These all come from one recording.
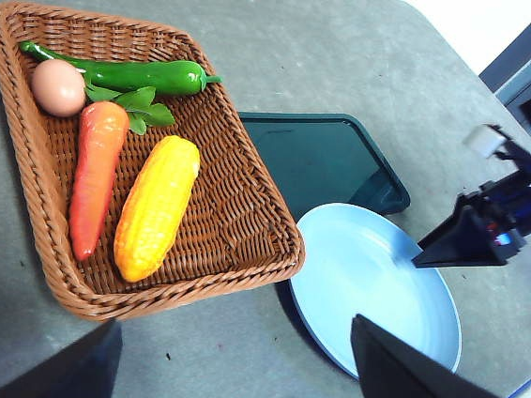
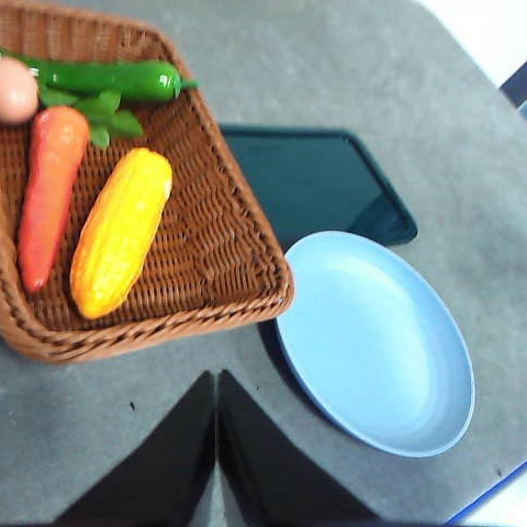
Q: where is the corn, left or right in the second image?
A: Left.
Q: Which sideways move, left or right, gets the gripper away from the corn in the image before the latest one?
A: Right.
